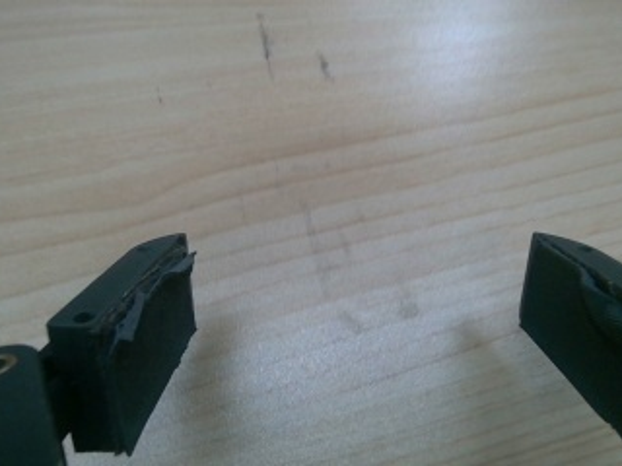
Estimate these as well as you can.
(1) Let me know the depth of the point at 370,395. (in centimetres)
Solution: 10.5 cm or so.
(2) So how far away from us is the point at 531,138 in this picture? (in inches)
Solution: 5.8 in or so.
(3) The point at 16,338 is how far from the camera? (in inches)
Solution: Estimated at 4.3 in.
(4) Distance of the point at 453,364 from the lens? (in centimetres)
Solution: Approximately 10.9 cm.
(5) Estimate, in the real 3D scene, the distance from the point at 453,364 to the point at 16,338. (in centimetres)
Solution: 11.5 cm or so.
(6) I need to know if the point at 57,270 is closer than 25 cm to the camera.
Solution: yes
